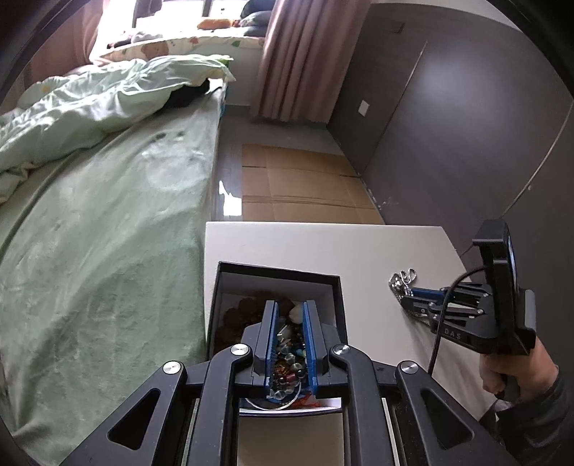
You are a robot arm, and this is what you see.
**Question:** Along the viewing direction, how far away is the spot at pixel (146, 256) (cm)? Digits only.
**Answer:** 21.2

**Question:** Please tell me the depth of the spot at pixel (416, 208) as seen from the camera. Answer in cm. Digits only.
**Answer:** 83.2

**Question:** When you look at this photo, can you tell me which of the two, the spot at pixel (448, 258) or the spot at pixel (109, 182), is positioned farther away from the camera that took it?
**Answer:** spot at pixel (448, 258)

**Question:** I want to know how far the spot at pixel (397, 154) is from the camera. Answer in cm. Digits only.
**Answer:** 92.4

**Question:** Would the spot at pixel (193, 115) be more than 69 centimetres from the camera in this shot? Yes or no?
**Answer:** no

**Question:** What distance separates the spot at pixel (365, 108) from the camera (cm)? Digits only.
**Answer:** 112.8

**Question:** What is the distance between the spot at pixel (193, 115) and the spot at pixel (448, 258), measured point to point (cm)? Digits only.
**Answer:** 63.6

